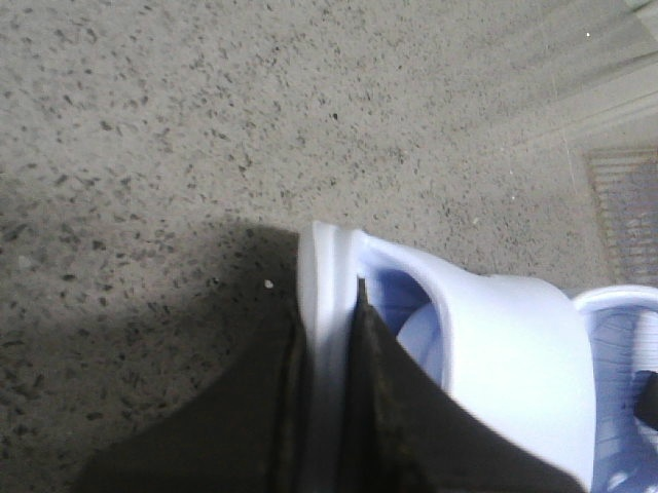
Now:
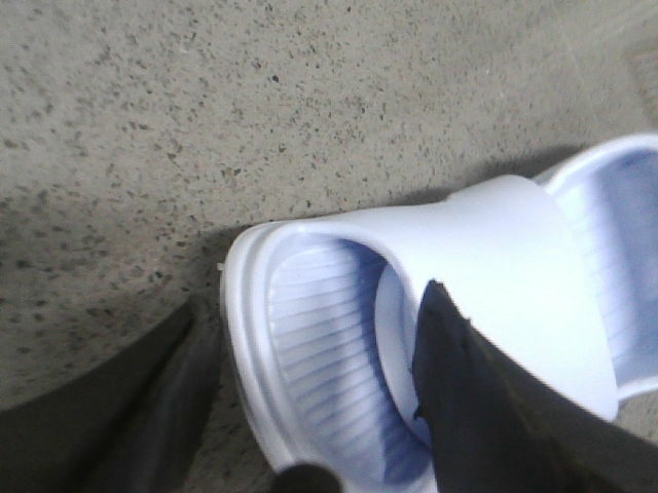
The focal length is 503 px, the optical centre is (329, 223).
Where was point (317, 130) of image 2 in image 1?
[363, 172]
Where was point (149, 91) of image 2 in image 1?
[231, 104]
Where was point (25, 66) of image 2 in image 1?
[129, 55]
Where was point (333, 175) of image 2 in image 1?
[371, 216]
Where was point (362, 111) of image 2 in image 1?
[401, 162]
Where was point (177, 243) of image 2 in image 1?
[235, 253]
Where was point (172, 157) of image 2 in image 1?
[242, 170]
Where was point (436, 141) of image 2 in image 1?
[456, 203]
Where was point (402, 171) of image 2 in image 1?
[427, 225]
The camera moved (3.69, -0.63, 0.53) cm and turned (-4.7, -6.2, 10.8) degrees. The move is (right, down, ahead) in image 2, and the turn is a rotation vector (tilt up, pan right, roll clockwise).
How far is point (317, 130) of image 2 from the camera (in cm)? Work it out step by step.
Match in image 1: (363, 172)
Lens distortion: small
With the camera's turn undone = (363, 172) rotated by (4.7, 6.2, -10.8) degrees = (404, 118)
Disparity in x = 404 − 317 = 87 px
Pixels from centre = 404 − 329 = 75 px
Depth = (focal length × move right − pixels from centre × move ahead) ÷ disparity = (503 × 3.69 − 75 × 0.53) ÷ 87 = (1856.07 − 39.75) ÷ 87 = 1816.32 ÷ 87 = 20.9 cm
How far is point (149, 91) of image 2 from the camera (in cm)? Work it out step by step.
Match in image 1: (231, 104)
Lens distortion: small
With the camera's turn undone = (231, 104) rotated by (4.7, 6.2, -10.8) degrees = (260, 78)
Disparity in x = 260 − 149 = 111 px
Pixels from centre = 260 − 329 = -69 px
Depth = (focal length × move right − pixels from centre × move ahead) ÷ disparity = (503 × 3.69 − (-69) × 0.53) ÷ 111 = (1856.07 − (-36.57)) ÷ 111 = 1892.64 ÷ 111 = 17.1 cm
